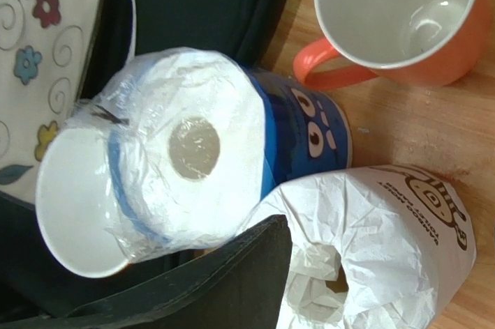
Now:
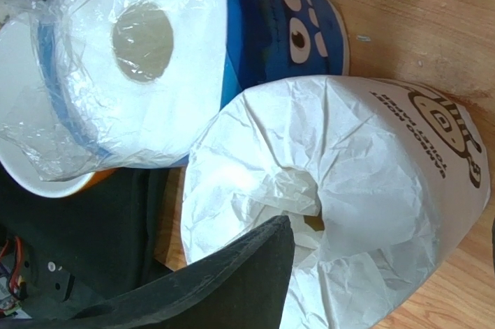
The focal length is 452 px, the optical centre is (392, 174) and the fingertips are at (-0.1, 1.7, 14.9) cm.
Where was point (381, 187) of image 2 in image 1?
[390, 255]
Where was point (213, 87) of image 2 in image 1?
[253, 183]
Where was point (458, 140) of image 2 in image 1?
[446, 213]
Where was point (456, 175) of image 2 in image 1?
[447, 241]
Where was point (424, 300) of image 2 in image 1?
out of view
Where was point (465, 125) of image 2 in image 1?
[451, 199]
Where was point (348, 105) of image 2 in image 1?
[362, 194]
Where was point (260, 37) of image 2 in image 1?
[288, 141]
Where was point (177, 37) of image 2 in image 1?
[223, 145]
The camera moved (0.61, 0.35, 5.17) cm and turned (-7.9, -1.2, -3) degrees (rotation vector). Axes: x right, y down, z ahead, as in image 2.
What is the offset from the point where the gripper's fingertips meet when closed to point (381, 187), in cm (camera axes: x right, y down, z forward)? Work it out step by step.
Match in image 1: (390, 255)
Lens distortion: small
Corrected for the turn = (390, 255) rotated by (7.9, 1.2, 3) degrees = (397, 192)
Disparity in x = 397 - 381 = 16 px
Pixels from centre = 397 - 392 = 5 px
Depth = (focal length * move right - pixels from centre * move ahead) / disparity = (452 * 0.61 - 5 * 5.17) / 16 = (275.72 - 25.85) / 16 = 249.87 / 16 = 15.6 cm
Right of the camera = (x - centre x) * depth / focal length = (381 - 392) * 15.6 / 452 = -0.4 cm
Down from the camera = (y - centre y) * depth / focal length = (187 - 174) * 15.6 / 452 = 0.4 cm
Offset = (right, down, depth) - fingertips = (-0.4, 0.4, 15.6) - (-0.1, 1.7, 14.9) = (-0.3, -1.3, 0.7) cm
Would closing now pinch that exact spot? maybe
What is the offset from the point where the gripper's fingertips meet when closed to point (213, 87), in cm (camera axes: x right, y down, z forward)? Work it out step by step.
Match in image 1: (253, 183)
Lens distortion: small
Corrected for the turn = (253, 183) rotated by (7.9, 1.2, 3) degrees = (264, 114)
Disparity in x = 264 - 213 = 51 px
Pixels from centre = 264 - 392 = -128 px
Depth = (focal length * move right - pixels from centre * move ahead) / disparity = (452 * 0.61 - (-128) * 5.17) / 51 = (275.72 - (-661.76)) / 51 = 937.48 / 51 = 18.4 cm
Right of the camera = (x - centre x) * depth / focal length = (213 - 392) * 18.4 / 452 = -7.3 cm
Down from the camera = (y - centre y) * depth / focal length = (87 - 174) * 18.4 / 452 = -3.5 cm
Offset = (right, down, depth) - fingertips = (-7.3, -3.5, 18.4) - (-0.1, 1.7, 14.9) = (-7.2, -5.2, 3.5) cm
Would closing now pinch that exact spot? no
